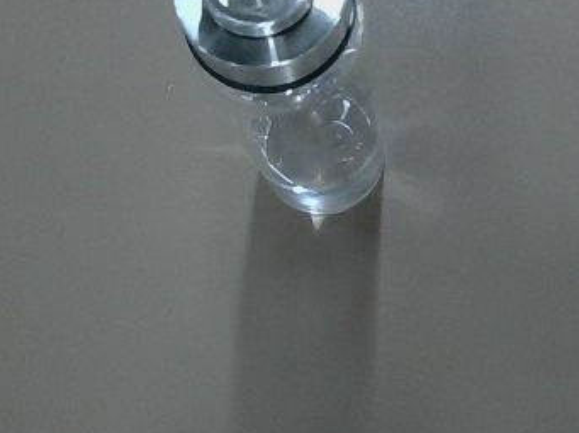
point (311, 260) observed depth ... 0.374 meters.
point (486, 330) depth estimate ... 0.357 meters.
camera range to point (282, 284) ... 0.373 meters.
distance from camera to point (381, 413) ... 0.356 meters.
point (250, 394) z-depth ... 0.365 meters.
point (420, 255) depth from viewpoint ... 0.367 meters.
